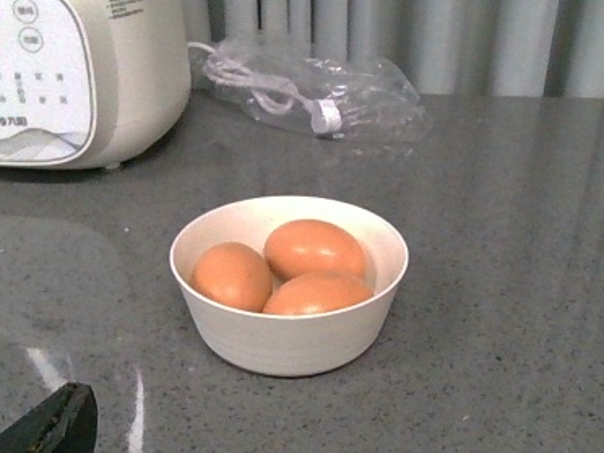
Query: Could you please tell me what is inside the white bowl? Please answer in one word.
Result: Eggs
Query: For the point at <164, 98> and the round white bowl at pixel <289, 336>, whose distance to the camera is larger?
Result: point at <164, 98>
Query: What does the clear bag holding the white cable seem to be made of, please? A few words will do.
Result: Thin transparent plastic
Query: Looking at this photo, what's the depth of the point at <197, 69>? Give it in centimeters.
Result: 71.7
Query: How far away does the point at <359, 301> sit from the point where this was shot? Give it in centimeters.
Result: 29.8
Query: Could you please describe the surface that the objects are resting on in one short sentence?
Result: The objects are resting on a dark grey, speckled countertop.
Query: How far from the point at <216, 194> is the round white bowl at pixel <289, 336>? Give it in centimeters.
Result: 23.1
